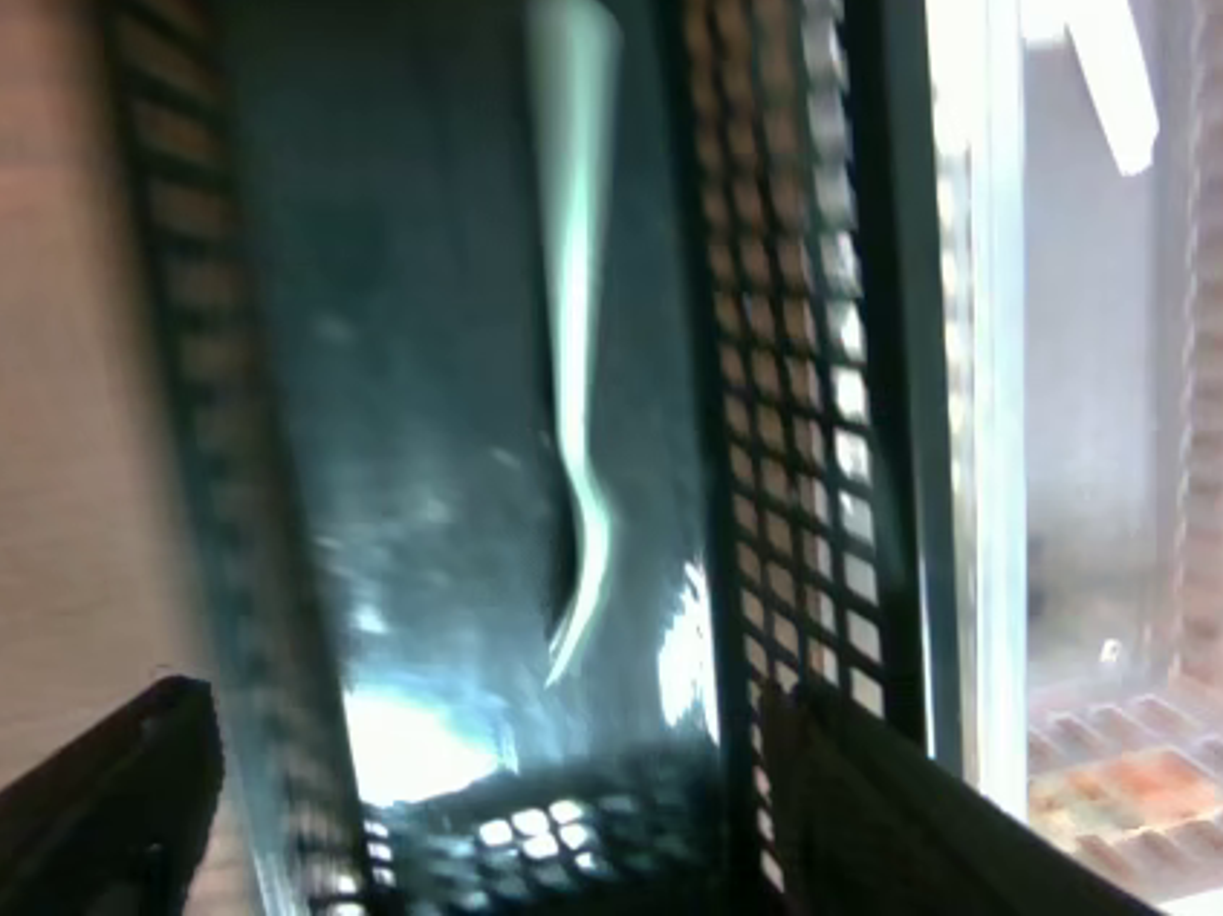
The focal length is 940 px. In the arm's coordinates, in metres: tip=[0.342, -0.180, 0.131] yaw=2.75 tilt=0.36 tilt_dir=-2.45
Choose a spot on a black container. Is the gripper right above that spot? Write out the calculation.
Black container: at (310, 1)
Going straight down, the gripper lands at: (378, 462)
Offset right in the picture ~ -0.014 m
Offset up in the picture ~ 0.106 m
Picture right, in the arm's axes = (cos(yaw), sin(yaw)) = (cos(2.75), sin(2.75)) = (-0.924, 0.382)
Picture up, in the arm's axes = (-sin(yaw), cos(yaw)) = (-0.382, -0.924)
Move = offset right * picture right + offset up * picture up = -0.014 * (-0.924, 0.382) + 0.106 * (-0.382, -0.924) = (-0.028, -0.103) m
Goal = tip + move = (0.342, -0.180) + (-0.028, -0.103) = (0.314, -0.283) m
Distance to move = sqrt((-0.028)**2 + (-0.103)**2) = 0.107 m
Lined up (within 0.02 m)? 0.107 >= 0.02, so no
